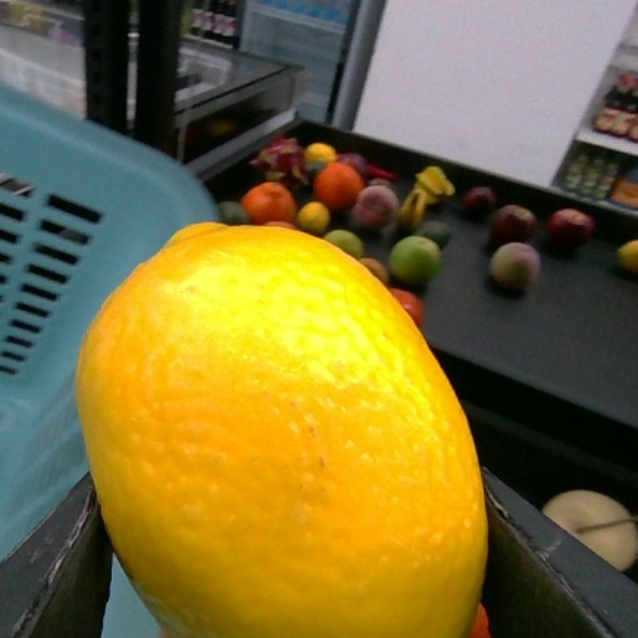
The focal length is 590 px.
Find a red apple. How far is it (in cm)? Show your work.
Position in the image: (513, 222)
Opposite edges: (490, 225), (535, 225)
Apparent size = 535 − 490 = 45 px
True size ≈ 8.0 cm
Distance from the camera = focal length × true size ÷ apparent size = 590 × 8.0 ÷ 45 = 104.9 cm
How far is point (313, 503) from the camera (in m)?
0.072
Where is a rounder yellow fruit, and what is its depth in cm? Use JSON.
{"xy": [285, 469], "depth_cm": 7.2}
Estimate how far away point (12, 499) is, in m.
0.329
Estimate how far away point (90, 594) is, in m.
0.079
